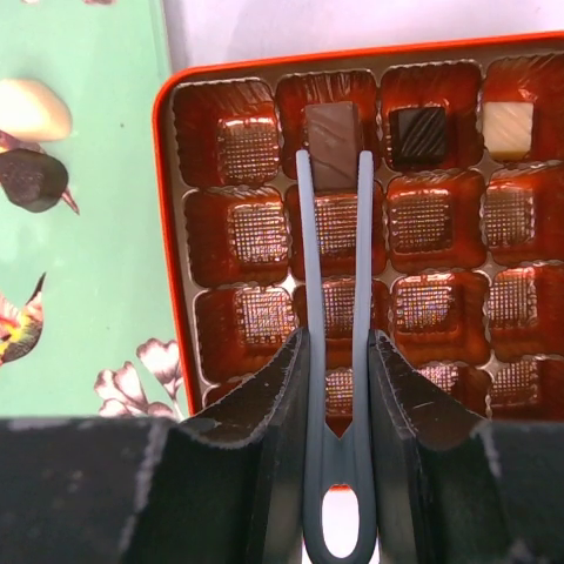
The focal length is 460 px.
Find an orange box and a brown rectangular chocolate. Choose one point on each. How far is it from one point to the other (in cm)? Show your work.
Orange box: pixel (376, 54), depth ≈ 17.9 cm
Brown rectangular chocolate: pixel (334, 127), depth ≈ 17.0 cm
Difference in the image plane ≈ 3.6 cm
Depth difference = 17.9 − 17.0 = 0.9 cm
Total distance = √(difference in the image plane² + depth difference²) = √(3.6² + 0.9²) = 3.7 cm
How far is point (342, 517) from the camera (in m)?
0.25
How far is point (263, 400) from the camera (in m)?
0.09
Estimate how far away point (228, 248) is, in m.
0.21
